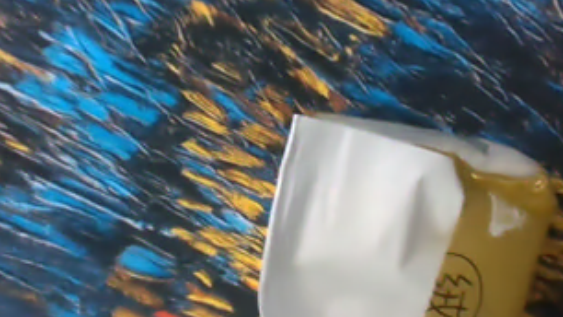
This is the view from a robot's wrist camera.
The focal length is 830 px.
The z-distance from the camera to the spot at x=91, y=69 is 33.7 cm.
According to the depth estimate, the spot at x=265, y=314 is 27.2 cm from the camera.
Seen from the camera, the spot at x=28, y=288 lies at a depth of 34.4 cm.
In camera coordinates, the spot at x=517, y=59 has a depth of 35.8 cm.
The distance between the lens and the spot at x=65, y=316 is 34.7 cm.
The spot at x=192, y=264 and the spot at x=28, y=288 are 6.8 cm apart.
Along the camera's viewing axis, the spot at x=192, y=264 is 35.2 cm out.
